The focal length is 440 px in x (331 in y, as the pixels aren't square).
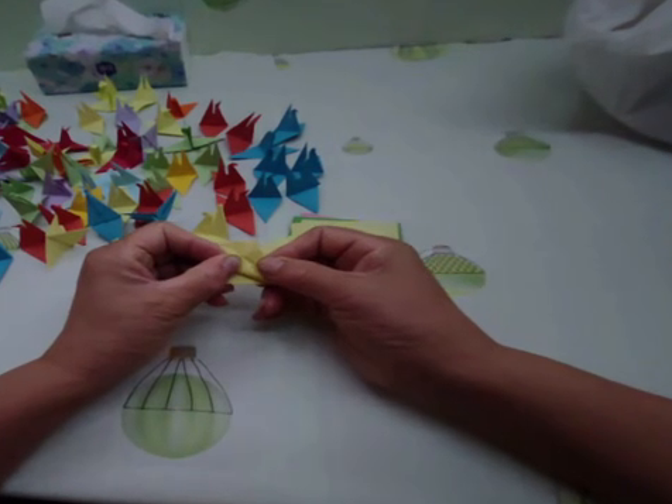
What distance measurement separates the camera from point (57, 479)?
18.5 centimetres

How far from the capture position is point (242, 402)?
0.780 ft

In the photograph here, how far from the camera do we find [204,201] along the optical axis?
368 millimetres

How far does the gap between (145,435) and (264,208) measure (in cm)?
24.0

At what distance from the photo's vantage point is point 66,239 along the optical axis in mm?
296

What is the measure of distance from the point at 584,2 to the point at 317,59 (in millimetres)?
265

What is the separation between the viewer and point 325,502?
21.0 cm

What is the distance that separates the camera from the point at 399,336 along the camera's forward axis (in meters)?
0.208

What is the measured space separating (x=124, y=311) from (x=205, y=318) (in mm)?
89

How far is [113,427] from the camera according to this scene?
0.212 meters

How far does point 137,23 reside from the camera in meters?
0.465

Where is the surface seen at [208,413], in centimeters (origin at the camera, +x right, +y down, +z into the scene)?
(-6.7, 12.0, 23.0)

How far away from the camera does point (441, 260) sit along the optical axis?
34.6 cm

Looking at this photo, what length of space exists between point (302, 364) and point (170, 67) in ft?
1.494

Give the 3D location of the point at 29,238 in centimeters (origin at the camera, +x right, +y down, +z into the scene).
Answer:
(-23.6, -1.8, 29.8)

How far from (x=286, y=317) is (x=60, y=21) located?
0.497m

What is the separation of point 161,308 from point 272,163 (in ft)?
0.768

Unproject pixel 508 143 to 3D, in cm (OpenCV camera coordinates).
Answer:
(14.0, -12.2, 47.1)
